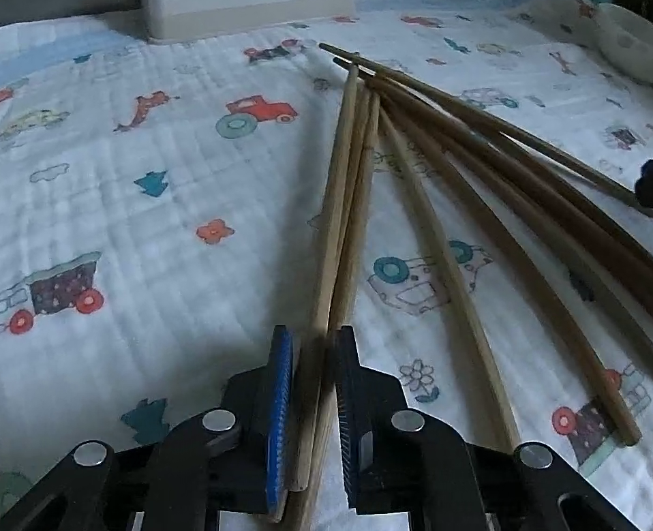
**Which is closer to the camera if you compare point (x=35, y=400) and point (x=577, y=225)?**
Point (x=35, y=400)

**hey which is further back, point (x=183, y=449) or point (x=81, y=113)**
Point (x=81, y=113)

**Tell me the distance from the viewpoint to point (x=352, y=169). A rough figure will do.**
About 7 inches

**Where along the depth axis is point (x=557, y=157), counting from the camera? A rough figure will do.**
About 8 inches

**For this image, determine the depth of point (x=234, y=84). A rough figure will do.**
About 9 inches

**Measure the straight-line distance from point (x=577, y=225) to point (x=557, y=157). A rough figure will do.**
About 2 inches

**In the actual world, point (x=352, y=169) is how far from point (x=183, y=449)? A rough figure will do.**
About 6 inches

